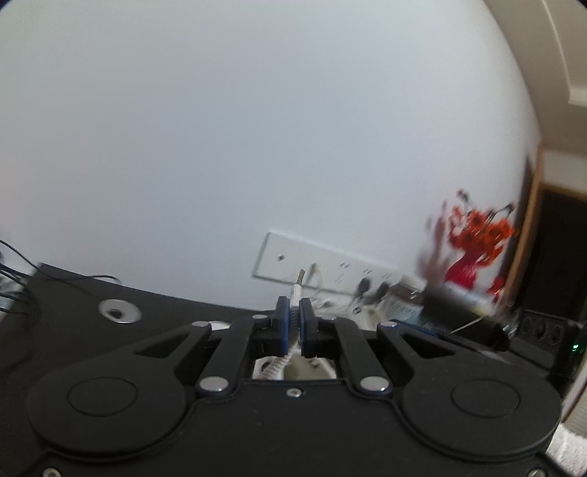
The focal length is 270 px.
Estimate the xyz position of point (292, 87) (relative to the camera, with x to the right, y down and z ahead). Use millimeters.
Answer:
(-2, -280, 455)

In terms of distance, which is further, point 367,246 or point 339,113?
point 367,246

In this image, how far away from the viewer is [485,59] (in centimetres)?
81.1

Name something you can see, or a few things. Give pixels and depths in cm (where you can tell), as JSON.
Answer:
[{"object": "white braided shoelace", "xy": [294, 295]}, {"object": "black tabletop", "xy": [73, 297], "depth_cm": 27.9}, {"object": "blurred red flower arrangement", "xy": [473, 242], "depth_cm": 69.8}, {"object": "wall socket panel", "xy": [294, 257], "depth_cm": 55.1}, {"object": "round metal grommet", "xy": [119, 311], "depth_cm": 31.2}]

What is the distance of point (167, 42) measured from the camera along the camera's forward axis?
0.324 metres

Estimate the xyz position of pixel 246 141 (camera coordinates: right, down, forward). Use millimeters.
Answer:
(-80, -166, 445)

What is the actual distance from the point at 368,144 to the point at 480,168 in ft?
2.264

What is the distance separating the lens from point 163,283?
0.432 m

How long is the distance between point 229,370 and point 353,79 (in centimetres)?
60.7

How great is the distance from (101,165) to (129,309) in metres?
0.222

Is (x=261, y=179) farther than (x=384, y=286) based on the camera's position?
No

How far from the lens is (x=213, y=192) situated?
44.1 centimetres

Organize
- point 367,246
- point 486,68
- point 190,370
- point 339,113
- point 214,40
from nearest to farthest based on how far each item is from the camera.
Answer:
point 190,370, point 214,40, point 339,113, point 367,246, point 486,68

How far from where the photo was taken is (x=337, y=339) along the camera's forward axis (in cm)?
8.6

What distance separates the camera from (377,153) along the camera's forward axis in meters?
0.599

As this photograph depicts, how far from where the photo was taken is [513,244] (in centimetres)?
128.7

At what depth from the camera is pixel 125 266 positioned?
391 mm

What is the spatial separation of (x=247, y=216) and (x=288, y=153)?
0.458 ft
